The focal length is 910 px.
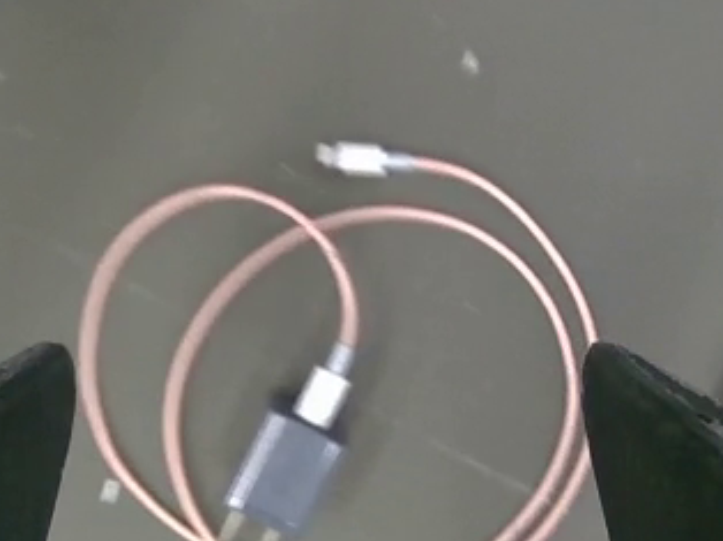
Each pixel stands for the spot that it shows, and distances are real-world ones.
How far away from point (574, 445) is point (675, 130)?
0.112m

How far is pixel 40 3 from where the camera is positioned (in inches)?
11.41

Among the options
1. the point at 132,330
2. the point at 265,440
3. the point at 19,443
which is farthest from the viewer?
the point at 132,330

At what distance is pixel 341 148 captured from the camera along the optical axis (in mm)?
294

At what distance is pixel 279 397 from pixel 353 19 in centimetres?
12.7

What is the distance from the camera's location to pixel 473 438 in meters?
0.307

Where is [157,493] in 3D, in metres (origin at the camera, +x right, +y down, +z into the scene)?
(-0.068, 0.075, 0.303)

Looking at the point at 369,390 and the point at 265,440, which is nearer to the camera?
the point at 265,440

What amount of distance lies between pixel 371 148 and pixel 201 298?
0.246ft

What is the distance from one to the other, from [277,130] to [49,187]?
7.7cm

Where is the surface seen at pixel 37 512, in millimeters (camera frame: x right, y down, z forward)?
(-47, 35, 131)

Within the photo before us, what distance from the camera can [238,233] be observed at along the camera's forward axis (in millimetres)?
298

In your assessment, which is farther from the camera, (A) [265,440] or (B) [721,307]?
(B) [721,307]

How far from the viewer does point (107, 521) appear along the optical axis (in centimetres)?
30.3

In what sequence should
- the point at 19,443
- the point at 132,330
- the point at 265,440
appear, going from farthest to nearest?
the point at 132,330 → the point at 265,440 → the point at 19,443

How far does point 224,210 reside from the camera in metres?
0.297

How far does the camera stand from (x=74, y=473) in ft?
0.990

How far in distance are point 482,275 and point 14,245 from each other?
0.155 meters

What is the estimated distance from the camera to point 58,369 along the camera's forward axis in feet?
0.458

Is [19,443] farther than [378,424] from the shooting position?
No

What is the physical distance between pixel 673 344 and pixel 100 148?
20.3cm

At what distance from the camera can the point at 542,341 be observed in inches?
12.04

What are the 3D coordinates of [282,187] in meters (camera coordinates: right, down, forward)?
(-0.026, -0.028, 0.298)
